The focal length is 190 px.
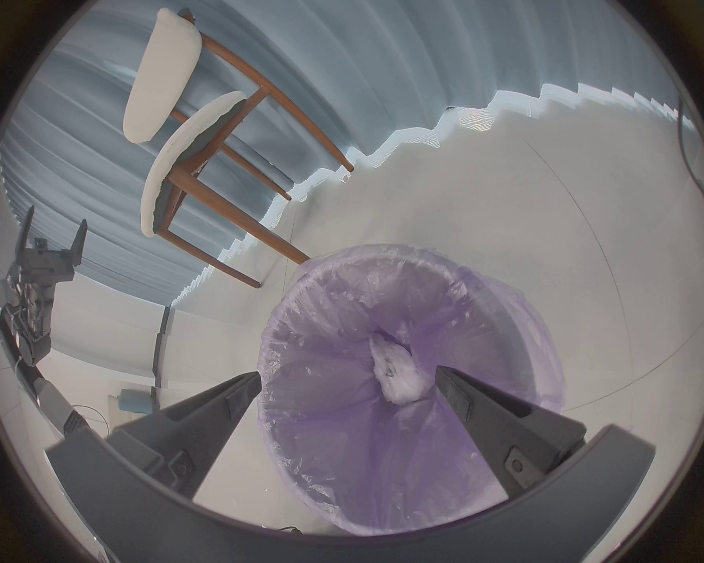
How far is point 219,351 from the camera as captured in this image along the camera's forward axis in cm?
75.5

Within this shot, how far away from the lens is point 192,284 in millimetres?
1478

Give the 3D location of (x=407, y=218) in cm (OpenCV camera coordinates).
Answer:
(13.3, -15.2, 43.0)

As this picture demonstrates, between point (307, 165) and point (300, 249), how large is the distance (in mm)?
364

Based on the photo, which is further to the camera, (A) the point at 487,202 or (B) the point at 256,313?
(B) the point at 256,313

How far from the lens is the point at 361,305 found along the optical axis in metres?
0.184

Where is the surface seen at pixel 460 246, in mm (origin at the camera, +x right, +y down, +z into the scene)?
(213, -69, 338)

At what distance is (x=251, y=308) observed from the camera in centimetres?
69.3

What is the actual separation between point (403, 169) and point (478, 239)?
0.316 metres

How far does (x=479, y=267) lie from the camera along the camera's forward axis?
0.306 metres

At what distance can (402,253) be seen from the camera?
13.0cm

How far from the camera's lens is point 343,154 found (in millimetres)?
570

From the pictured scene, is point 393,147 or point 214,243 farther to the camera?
point 214,243

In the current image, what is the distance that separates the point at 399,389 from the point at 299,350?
6.09 inches

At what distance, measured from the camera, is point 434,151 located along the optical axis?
45.2 centimetres

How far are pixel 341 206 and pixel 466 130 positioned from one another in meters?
0.459

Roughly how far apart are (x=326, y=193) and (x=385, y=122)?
0.325 metres

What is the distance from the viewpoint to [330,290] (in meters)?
0.179

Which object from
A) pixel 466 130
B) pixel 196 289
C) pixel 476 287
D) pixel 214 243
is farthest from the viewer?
pixel 196 289

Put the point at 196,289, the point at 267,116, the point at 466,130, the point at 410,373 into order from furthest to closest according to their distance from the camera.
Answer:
the point at 196,289 > the point at 267,116 > the point at 466,130 > the point at 410,373

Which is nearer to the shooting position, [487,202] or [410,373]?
[410,373]

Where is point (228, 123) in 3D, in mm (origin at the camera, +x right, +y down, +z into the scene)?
(-310, -397, 335)

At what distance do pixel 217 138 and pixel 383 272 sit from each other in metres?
0.545
